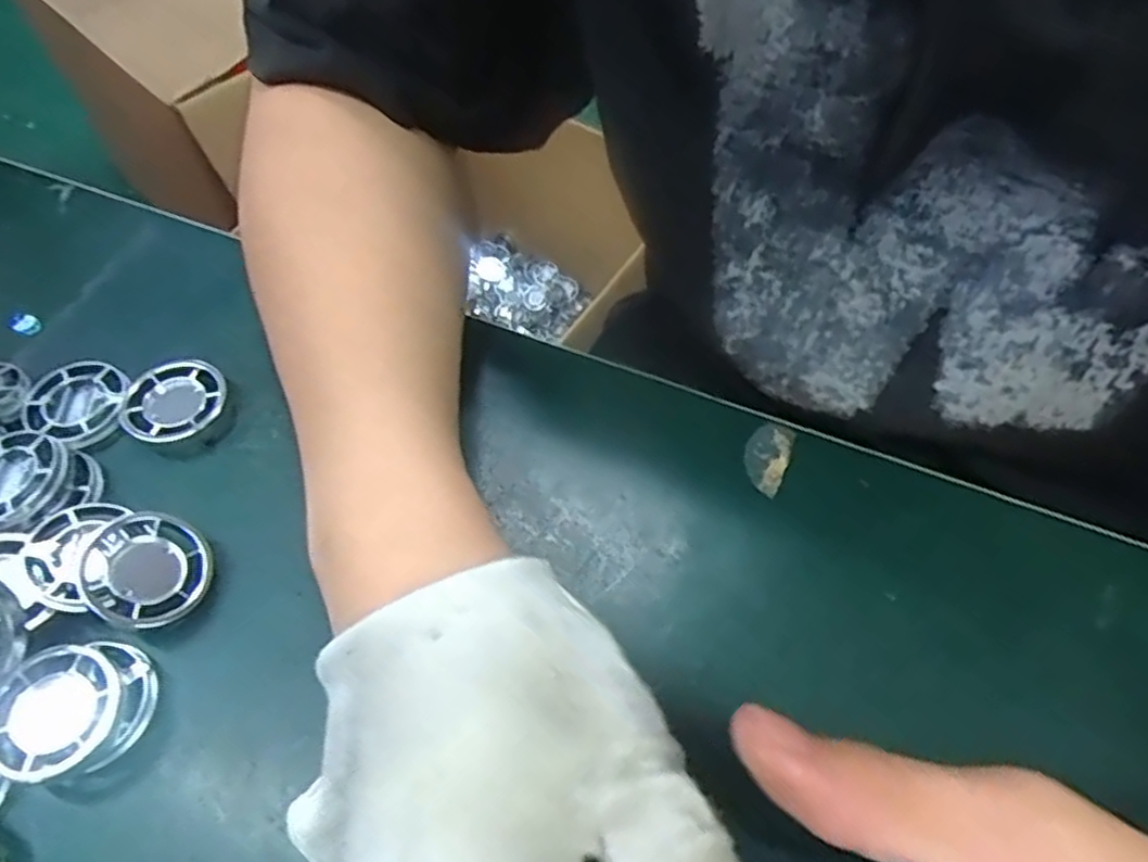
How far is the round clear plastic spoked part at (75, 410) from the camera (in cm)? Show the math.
Opposite edges: (30, 389), (118, 423)
Actual size ~ 3.7 cm
Apparent size = sqrt((118 - 30)**2 + (423 - 389)**2) = 94 px
Focal length ~ 780 px
Distance = focal length * actual size / apparent size = 780 * 3.7 / 94 = 30.7 cm
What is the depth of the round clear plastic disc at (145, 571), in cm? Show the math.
Opposite edges: (77, 571), (214, 571)
Actual size ~ 4.6 cm
Apparent size = 214 - 77 = 137 px
Distance = focal length * actual size / apparent size = 780 * 4.6 / 137 = 26.2 cm
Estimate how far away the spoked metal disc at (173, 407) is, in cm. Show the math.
Opposite edges: (123, 402), (228, 402)
Actual size ~ 4.1 cm
Apparent size = 228 - 123 = 105 px
Distance = focal length * actual size / apparent size = 780 * 4.1 / 105 = 30.5 cm
